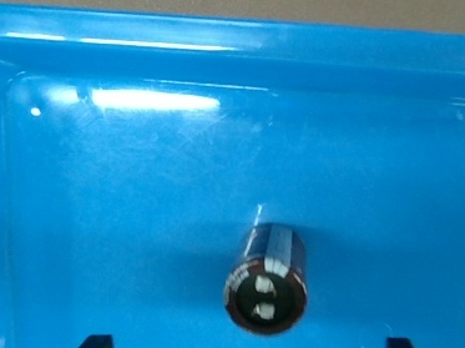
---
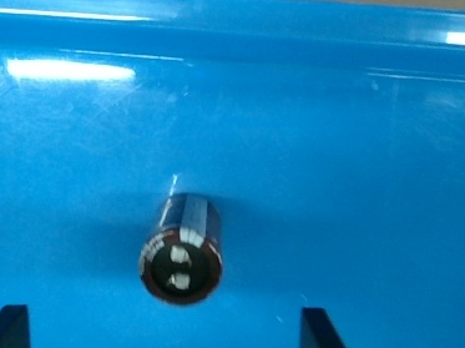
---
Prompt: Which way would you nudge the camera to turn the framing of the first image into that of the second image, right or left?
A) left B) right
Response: B)

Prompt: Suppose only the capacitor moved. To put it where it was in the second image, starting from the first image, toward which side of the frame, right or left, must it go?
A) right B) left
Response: B)

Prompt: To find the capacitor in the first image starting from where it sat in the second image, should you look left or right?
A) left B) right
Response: B)

